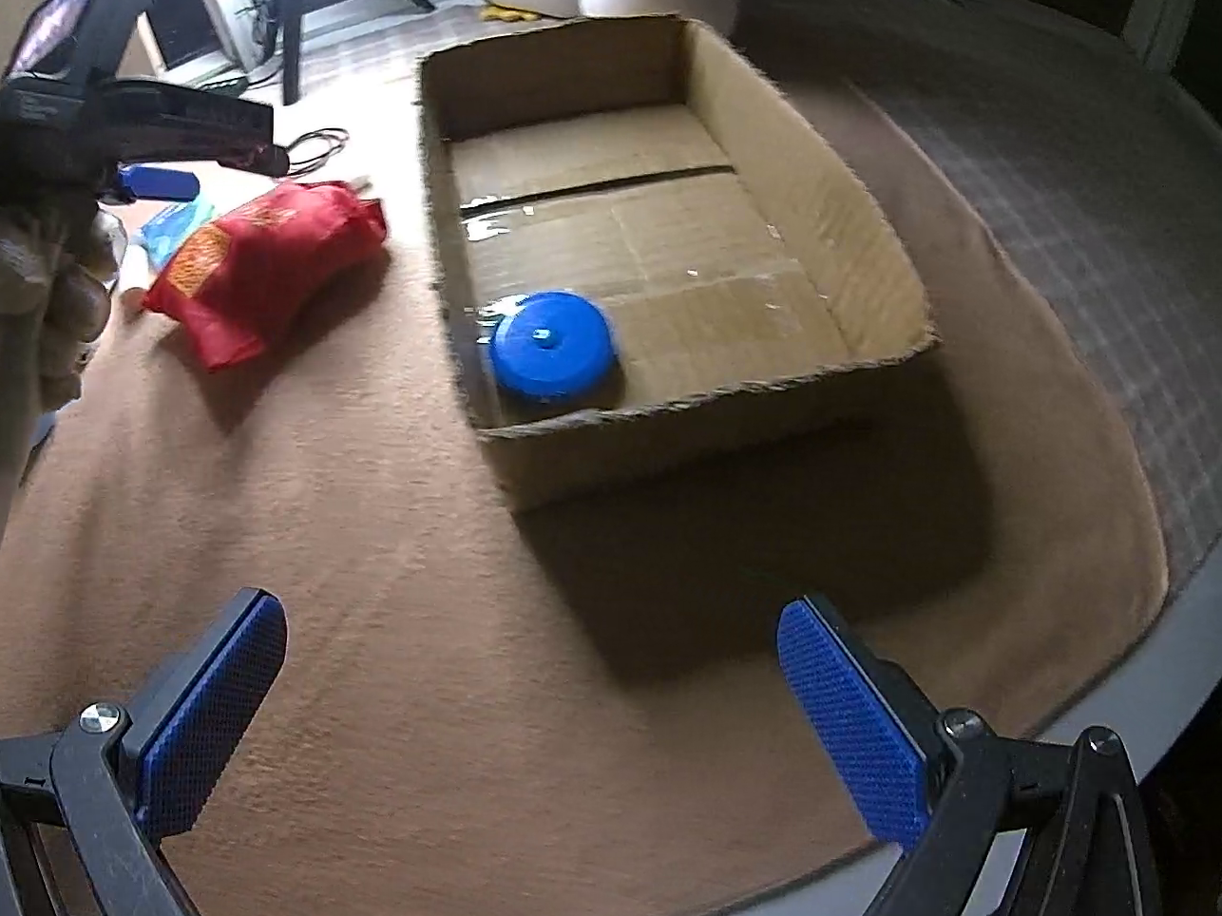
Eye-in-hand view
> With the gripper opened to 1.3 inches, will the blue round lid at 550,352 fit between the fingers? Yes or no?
no
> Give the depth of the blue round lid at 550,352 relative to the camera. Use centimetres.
23 centimetres
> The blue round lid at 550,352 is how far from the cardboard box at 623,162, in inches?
6 inches
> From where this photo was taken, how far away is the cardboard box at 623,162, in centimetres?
30 centimetres
